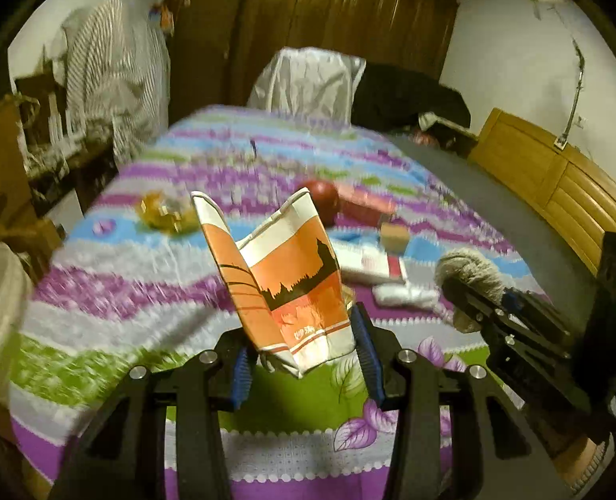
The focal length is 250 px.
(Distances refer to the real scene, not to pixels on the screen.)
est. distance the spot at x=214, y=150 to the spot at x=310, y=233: 54.4 cm
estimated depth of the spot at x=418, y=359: 6.9 cm
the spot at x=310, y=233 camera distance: 10.5 cm
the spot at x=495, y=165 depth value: 126.6 cm
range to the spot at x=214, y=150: 53.6 cm
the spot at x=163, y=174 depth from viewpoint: 40.1 cm
